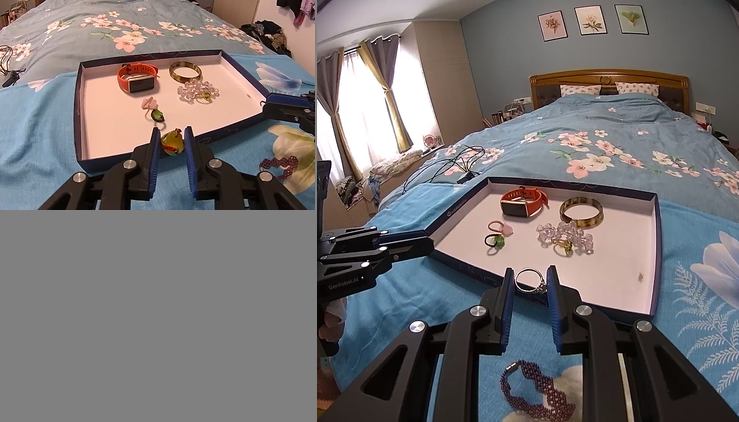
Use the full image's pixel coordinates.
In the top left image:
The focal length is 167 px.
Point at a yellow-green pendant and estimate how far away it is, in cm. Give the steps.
Position in the image: (172, 143)
Endpoints: (169, 131), (175, 155)
Size in the image = sqrt((175 - 169)^2 + (155 - 131)^2) = 25 px
True size: about 1.8 cm
Distance = focal length * true size / size in the image = 167 * 1.8 / 25 = 12.0 cm
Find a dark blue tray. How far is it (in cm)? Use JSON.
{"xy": [77, 104], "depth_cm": 19.1}
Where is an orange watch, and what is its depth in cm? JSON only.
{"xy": [137, 79], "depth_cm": 24.3}
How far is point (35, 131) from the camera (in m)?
0.165
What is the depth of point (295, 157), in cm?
17.9
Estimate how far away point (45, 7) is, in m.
0.997
